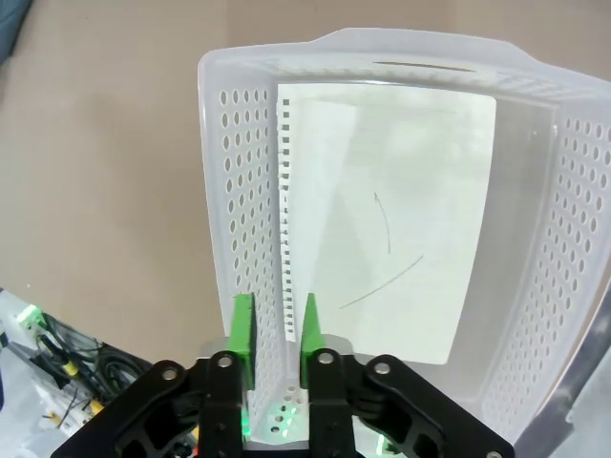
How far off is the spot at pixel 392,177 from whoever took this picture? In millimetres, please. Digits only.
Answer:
217
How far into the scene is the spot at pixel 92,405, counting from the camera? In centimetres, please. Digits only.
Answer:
72.3
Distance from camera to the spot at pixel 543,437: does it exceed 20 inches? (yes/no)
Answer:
Yes.
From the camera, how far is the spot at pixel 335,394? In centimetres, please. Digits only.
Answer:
8.8
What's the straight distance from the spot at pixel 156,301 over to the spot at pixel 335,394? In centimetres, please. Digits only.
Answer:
29.2
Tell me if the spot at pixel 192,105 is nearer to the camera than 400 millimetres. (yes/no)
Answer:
Yes.
